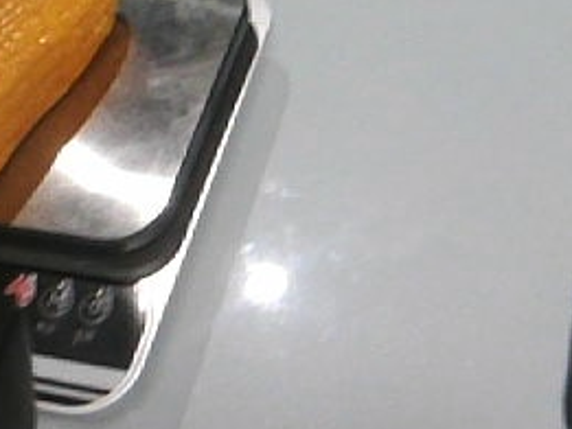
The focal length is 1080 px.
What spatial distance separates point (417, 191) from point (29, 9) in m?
0.163

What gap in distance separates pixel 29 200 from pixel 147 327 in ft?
0.216

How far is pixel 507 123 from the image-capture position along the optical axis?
0.433 meters

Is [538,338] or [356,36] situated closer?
[538,338]

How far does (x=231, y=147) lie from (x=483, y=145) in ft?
0.333

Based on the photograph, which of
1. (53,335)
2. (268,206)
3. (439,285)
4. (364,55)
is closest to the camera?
(53,335)

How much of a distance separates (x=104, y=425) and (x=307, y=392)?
0.069 m

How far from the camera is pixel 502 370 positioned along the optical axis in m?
0.371

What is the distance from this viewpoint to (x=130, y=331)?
36.5 cm

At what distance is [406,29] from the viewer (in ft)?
1.545

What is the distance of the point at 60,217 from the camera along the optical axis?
381mm

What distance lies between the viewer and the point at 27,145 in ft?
1.325

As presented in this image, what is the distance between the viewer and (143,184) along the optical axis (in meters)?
0.385

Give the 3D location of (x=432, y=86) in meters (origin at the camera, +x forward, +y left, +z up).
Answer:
(0.449, -0.062, 0.053)

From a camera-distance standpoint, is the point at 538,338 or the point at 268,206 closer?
the point at 538,338

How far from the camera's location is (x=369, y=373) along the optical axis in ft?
1.231

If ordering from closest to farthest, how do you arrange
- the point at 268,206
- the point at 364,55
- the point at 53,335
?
the point at 53,335 < the point at 268,206 < the point at 364,55

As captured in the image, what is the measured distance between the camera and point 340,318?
388 mm

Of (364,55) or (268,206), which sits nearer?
(268,206)

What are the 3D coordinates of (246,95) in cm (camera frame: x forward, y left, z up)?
(45.8, 1.7, 5.1)

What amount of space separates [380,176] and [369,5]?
0.100 m

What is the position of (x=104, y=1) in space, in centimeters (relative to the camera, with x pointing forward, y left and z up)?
(41.6, 7.2, 8.3)

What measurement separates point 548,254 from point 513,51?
103 mm
